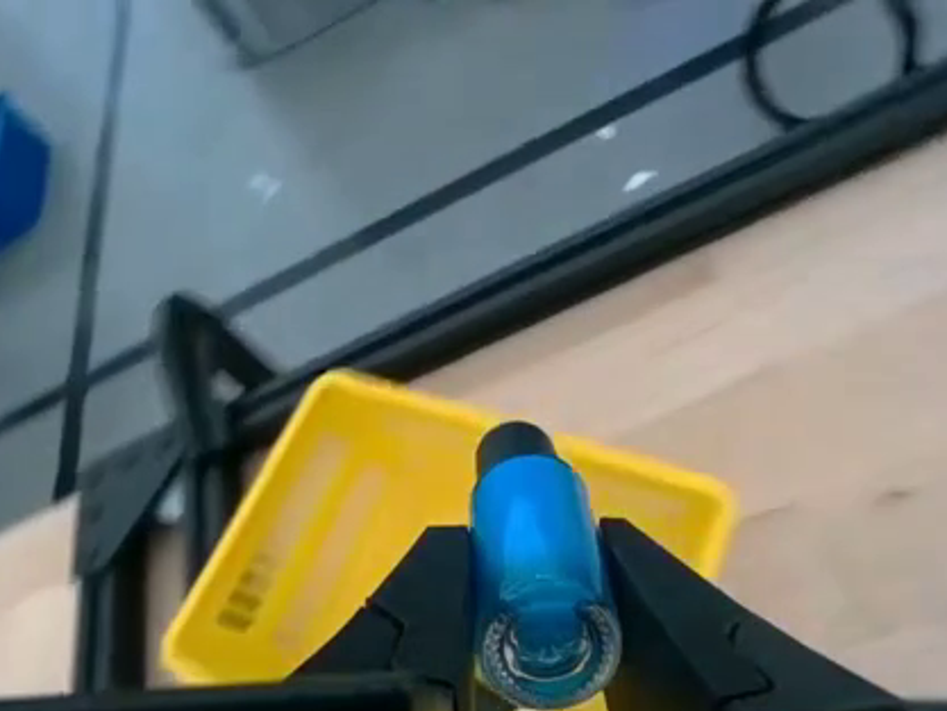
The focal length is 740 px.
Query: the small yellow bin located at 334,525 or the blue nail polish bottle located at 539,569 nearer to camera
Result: blue nail polish bottle
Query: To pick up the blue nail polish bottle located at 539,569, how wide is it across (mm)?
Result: 15
